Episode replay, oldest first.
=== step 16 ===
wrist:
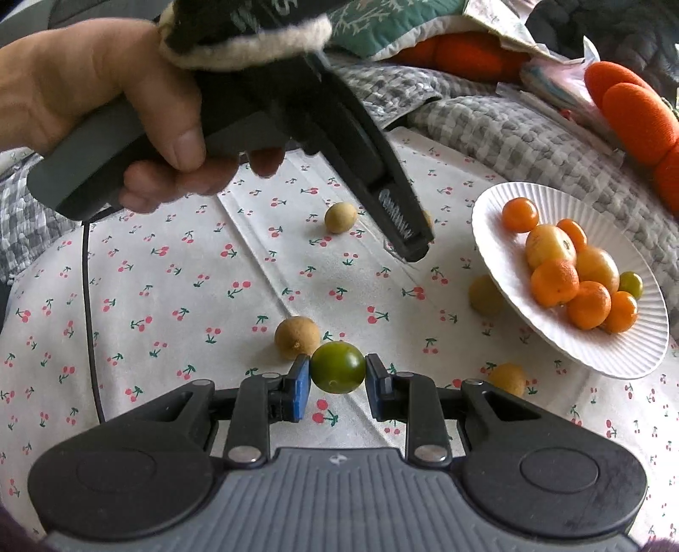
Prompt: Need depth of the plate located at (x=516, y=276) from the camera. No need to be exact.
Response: 21 cm.

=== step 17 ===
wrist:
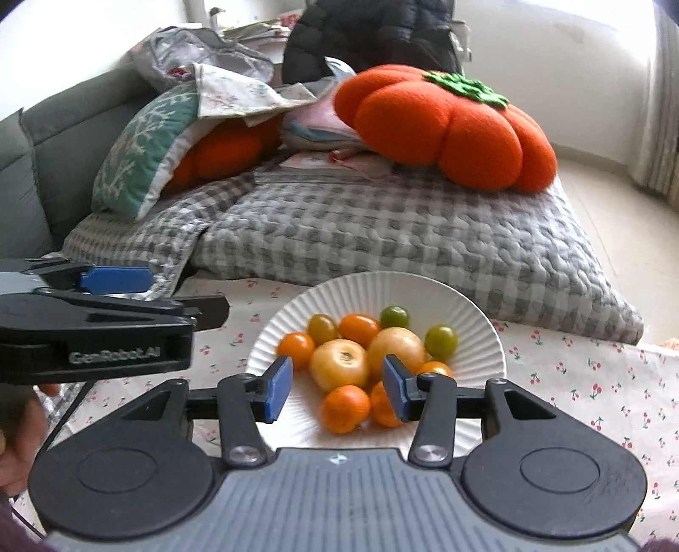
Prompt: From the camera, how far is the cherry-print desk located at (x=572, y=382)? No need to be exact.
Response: 23 cm.

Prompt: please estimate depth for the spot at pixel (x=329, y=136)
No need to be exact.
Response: 52 cm.

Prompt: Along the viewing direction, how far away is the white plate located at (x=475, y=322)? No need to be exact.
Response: 26 cm.

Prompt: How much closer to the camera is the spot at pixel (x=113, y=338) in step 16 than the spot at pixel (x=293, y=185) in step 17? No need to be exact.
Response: 27 cm.

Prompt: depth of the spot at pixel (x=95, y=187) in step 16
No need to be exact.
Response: 10 cm.

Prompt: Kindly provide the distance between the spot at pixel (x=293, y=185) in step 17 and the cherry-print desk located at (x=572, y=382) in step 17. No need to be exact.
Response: 45 cm.

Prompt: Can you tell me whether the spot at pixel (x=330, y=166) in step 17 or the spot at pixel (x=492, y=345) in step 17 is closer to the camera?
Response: The spot at pixel (x=492, y=345) in step 17.

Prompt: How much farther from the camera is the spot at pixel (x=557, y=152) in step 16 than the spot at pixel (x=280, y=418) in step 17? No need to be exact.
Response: 6 cm.

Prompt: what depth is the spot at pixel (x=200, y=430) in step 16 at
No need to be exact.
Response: 7 cm.

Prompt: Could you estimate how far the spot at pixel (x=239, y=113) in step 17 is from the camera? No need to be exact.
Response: 47 cm.

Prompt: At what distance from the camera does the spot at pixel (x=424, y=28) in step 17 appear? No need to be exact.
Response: 74 cm.

